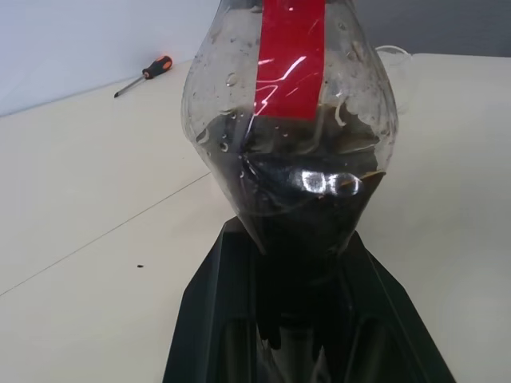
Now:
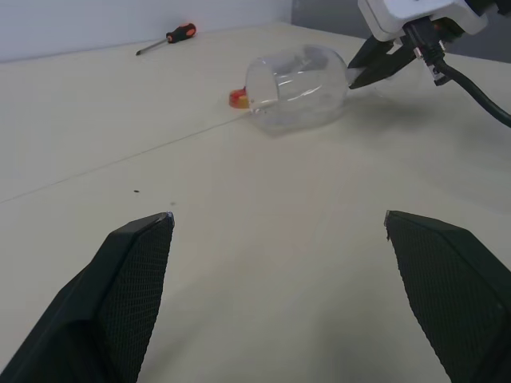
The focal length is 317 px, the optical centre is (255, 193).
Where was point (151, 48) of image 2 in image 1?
[129, 87]
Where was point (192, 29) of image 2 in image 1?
[168, 61]
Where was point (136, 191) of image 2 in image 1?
[140, 266]
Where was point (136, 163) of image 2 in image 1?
[133, 229]
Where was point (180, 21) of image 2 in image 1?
[154, 54]
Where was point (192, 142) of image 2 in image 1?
[192, 192]
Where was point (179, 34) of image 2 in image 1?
[155, 69]
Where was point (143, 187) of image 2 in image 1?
[146, 260]
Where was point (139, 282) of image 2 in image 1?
on the gripper
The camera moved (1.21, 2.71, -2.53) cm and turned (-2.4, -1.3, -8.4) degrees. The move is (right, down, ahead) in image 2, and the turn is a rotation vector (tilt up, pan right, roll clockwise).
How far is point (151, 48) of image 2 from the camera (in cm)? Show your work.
In image 1: (129, 87)
Lens distortion: small
Corrected for the turn = (129, 87) rotated by (2.4, 1.3, 8.4) degrees = (153, 56)
Disparity in y = 56 − 48 = 8 px, too small to triangulate
Depth by eye ≈ 54.8 cm
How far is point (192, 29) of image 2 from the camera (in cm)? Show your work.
In image 1: (168, 61)
Lens distortion: small
Corrected for the turn = (168, 61) rotated by (2.4, 1.3, 8.4) degrees = (195, 35)
Disparity in y = 35 − 29 = 6 px, too small to triangulate
Depth by eye ≈ 62.4 cm
